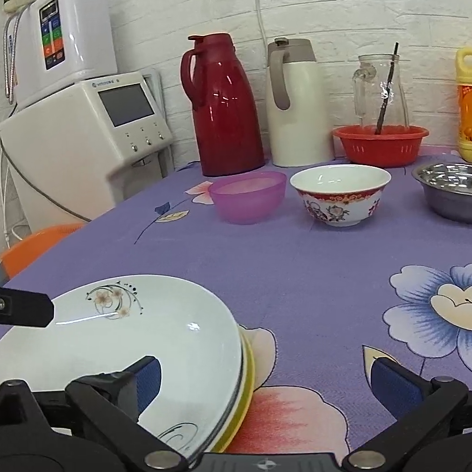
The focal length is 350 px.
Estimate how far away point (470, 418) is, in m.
0.078
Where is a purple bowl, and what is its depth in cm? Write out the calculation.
Pixel: (247, 196)
Opposite edges: (214, 205), (285, 191)
Size in the image = √((285 − 214)² + (205 − 191)²) = 72 px
Actual size ≈ 8.6 cm
Distance = focal length × actual size ÷ size in the image = 350 × 8.6 ÷ 72 = 41.8 cm
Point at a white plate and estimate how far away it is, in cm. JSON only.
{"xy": [105, 343], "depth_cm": 22.7}
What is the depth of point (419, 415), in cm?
7.0
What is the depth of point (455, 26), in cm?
51.8
